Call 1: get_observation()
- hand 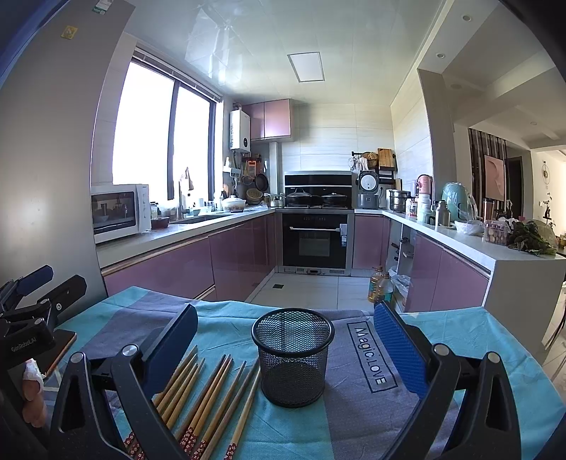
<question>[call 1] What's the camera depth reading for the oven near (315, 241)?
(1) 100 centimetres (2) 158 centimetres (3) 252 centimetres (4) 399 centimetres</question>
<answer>3</answer>
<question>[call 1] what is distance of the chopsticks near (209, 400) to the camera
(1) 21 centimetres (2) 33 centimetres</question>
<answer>1</answer>
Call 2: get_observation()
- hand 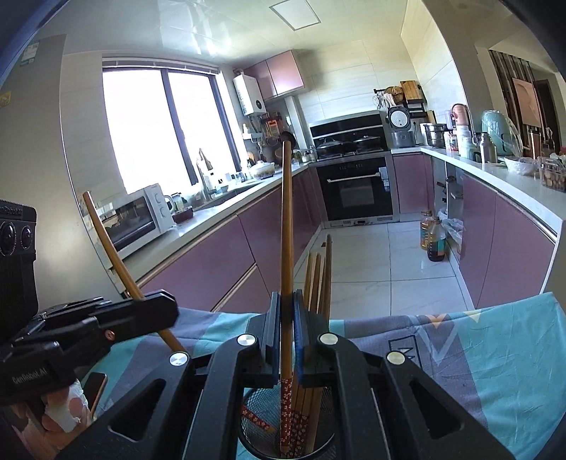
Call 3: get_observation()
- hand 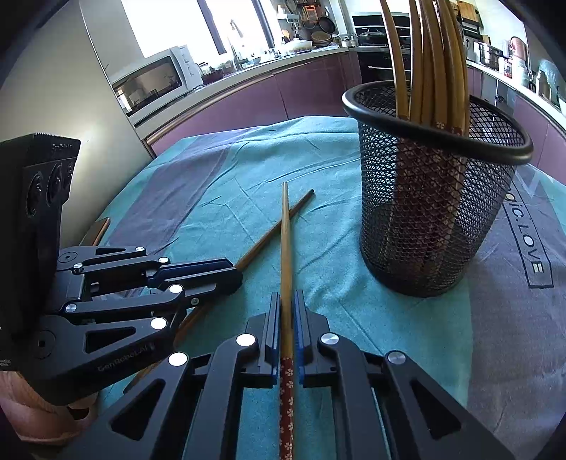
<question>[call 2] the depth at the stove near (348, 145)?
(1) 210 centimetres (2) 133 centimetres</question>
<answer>1</answer>
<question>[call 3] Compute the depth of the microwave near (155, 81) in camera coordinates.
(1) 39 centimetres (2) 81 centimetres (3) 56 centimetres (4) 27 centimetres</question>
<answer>3</answer>
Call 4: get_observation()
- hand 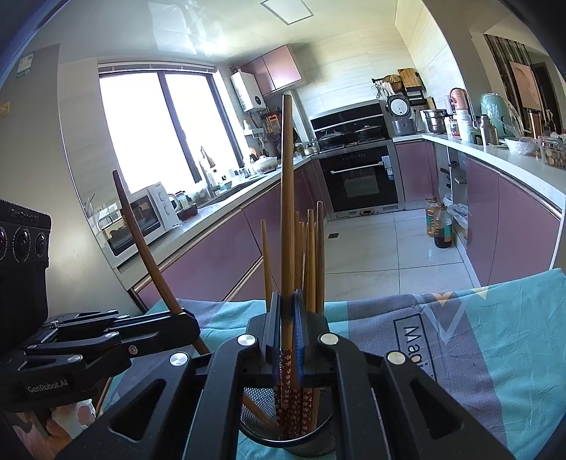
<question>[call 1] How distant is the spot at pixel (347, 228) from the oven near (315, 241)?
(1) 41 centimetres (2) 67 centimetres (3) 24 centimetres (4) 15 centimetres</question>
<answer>1</answer>
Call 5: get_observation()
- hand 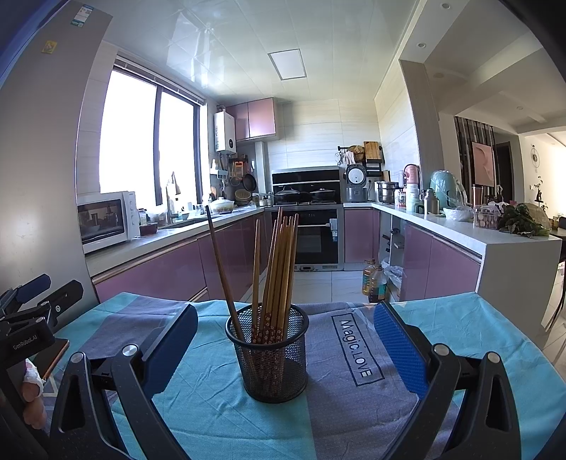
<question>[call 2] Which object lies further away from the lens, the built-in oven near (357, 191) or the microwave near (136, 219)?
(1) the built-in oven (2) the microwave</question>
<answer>1</answer>
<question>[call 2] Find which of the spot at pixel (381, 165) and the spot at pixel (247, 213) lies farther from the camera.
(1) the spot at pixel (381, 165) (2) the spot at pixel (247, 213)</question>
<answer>1</answer>
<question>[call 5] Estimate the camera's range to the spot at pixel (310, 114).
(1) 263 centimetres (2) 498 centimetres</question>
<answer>1</answer>
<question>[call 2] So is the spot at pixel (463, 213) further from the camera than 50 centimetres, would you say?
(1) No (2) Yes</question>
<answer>2</answer>
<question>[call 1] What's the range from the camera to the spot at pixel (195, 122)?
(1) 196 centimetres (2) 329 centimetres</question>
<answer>1</answer>
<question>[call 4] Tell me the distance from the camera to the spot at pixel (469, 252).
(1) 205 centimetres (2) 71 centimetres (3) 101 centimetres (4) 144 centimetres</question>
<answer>3</answer>
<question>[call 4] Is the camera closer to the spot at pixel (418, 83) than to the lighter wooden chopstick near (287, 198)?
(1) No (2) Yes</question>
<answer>1</answer>
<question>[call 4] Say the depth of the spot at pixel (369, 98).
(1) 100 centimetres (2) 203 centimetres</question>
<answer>2</answer>
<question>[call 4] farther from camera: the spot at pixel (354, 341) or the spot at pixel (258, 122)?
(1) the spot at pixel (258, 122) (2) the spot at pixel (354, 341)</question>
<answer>1</answer>
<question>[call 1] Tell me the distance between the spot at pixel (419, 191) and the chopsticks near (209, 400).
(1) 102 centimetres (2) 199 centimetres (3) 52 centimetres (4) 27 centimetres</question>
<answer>2</answer>
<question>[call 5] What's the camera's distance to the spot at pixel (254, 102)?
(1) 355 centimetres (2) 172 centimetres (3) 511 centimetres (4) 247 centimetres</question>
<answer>4</answer>
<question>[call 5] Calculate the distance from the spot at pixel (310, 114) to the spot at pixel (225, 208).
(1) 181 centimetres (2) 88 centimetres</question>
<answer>1</answer>
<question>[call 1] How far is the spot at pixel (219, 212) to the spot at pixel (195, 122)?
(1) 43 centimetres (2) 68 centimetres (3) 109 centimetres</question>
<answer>3</answer>
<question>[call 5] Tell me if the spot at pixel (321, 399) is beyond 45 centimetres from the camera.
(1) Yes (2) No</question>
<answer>2</answer>
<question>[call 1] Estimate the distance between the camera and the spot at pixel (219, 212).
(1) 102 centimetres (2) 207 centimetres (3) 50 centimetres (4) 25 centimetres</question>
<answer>2</answer>
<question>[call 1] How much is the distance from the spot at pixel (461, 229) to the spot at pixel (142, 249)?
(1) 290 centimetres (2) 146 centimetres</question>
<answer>2</answer>
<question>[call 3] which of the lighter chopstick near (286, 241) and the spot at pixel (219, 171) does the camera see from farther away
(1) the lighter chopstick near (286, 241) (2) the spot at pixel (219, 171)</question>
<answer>2</answer>
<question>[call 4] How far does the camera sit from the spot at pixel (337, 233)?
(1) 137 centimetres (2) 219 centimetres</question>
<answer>2</answer>
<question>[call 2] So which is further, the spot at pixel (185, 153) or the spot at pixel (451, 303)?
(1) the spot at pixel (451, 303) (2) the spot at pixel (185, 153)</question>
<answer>2</answer>
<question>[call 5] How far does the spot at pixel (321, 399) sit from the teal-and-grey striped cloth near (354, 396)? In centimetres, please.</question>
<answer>4 centimetres</answer>
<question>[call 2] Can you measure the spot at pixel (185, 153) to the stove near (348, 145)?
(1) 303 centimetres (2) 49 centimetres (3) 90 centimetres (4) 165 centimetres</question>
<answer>4</answer>
